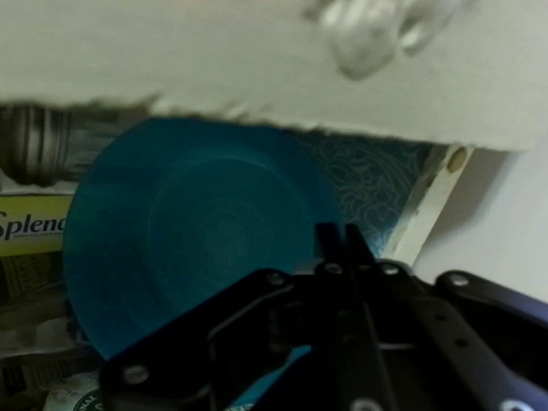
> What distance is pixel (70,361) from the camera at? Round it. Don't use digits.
Twenty-eight centimetres.
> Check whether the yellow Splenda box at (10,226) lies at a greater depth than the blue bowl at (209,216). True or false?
True.
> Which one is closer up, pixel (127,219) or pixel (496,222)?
Pixel (127,219).
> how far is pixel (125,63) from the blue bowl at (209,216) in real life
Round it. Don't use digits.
Fourteen centimetres.
